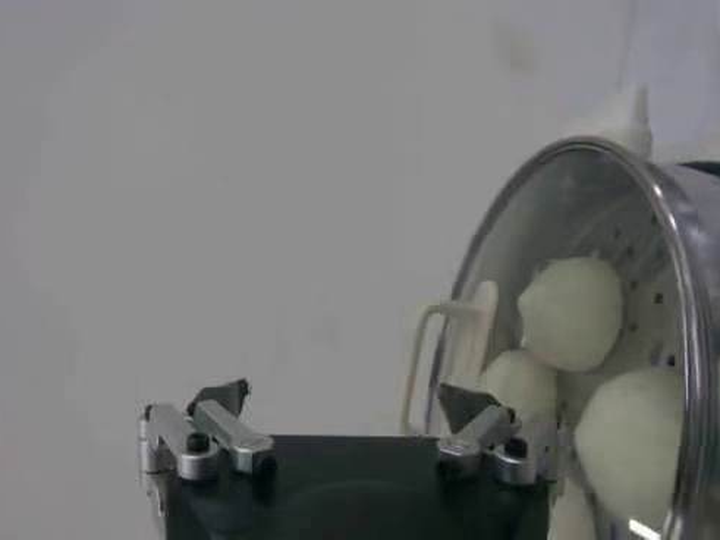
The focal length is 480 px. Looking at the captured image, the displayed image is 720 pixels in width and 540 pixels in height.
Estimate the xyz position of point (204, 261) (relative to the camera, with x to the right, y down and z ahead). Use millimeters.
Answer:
(-206, -10, 623)

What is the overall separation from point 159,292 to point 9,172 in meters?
0.245

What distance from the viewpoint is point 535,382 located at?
1.220 feet

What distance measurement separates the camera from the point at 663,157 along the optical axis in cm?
54.8

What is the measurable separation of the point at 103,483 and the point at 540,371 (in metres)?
0.563

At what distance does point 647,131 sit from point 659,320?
112mm

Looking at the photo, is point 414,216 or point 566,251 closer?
point 566,251

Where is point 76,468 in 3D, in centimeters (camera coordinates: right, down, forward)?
(-37.3, 26.1, 60.3)

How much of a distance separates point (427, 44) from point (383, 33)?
2.26 inches

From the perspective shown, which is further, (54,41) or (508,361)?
(54,41)

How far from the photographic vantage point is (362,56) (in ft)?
1.994

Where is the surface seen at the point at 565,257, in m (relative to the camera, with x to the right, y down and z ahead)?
(0.150, -0.009, 0.365)

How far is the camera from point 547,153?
31.3 cm

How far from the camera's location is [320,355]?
2.050 ft

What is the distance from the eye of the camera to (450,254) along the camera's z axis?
63.5 cm

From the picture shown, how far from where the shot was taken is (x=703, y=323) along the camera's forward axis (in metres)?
0.189

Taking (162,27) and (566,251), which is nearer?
(566,251)

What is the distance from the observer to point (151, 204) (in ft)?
2.012

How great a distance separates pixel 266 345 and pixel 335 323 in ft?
0.309

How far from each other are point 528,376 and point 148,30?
1.947 ft

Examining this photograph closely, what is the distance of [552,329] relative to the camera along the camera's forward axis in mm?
351
